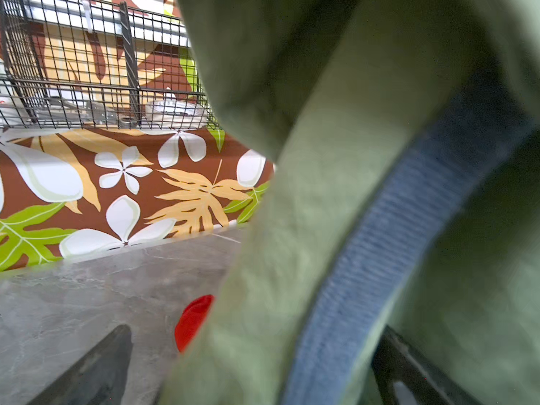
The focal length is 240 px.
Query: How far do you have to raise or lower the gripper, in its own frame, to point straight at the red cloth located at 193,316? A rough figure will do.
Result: Down by 21 cm
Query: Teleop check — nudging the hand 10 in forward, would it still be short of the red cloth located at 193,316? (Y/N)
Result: N
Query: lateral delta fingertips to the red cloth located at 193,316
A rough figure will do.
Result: Left by 8 cm
